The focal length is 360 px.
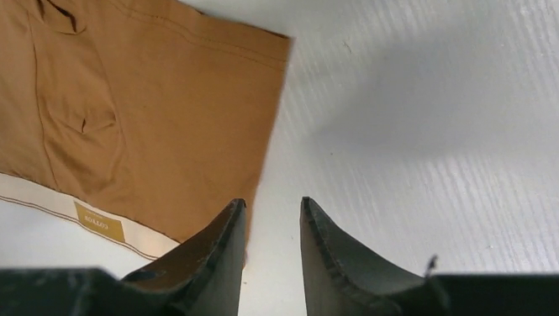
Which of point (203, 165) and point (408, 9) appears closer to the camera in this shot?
point (408, 9)

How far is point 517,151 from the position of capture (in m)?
0.16

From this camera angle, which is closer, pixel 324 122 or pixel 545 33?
pixel 545 33

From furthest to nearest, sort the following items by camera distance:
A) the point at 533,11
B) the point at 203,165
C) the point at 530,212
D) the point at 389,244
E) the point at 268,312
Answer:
1. the point at 268,312
2. the point at 203,165
3. the point at 389,244
4. the point at 530,212
5. the point at 533,11

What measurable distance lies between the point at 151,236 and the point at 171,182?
0.06 meters

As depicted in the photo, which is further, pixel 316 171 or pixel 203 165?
pixel 203 165

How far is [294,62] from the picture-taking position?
192 millimetres

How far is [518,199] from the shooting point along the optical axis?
171 millimetres

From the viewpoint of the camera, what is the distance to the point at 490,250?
0.19m

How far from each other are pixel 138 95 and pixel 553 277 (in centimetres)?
24.5

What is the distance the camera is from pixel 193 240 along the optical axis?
0.323 feet

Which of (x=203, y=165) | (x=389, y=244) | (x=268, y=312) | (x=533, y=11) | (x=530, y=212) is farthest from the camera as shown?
(x=268, y=312)

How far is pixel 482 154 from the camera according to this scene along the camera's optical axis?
171mm

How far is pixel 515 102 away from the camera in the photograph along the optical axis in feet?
0.52

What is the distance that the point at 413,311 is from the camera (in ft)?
0.12

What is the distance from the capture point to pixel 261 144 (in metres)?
0.22

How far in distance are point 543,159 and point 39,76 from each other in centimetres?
33.0

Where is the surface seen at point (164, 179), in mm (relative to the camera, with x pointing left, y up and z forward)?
(83, -15, 261)

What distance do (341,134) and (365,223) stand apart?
5.5 centimetres

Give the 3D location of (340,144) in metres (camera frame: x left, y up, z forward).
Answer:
(-0.033, 0.008, 0.198)

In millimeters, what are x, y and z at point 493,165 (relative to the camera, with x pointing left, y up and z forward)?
(-100, -3, 171)

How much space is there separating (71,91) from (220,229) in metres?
0.22

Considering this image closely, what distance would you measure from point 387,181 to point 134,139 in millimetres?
174
